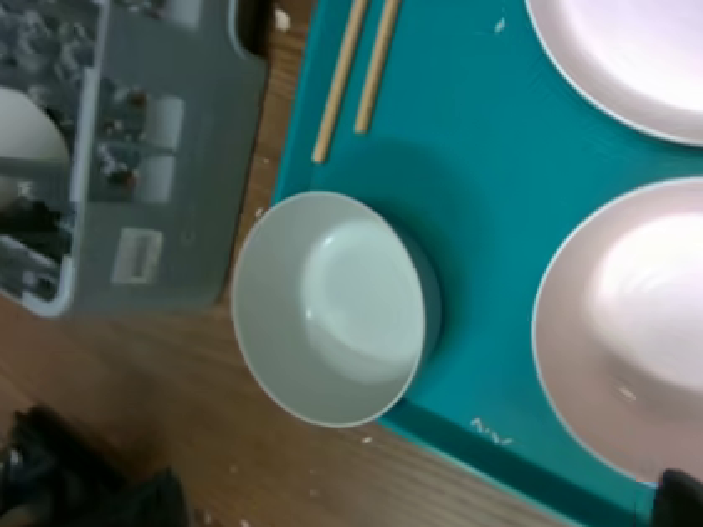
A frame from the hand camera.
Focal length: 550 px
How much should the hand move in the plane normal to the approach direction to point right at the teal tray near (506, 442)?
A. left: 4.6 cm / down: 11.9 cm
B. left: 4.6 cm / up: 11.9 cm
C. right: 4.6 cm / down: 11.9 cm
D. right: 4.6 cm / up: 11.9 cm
C
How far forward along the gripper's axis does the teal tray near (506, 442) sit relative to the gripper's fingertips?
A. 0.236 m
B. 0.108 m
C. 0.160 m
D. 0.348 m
C
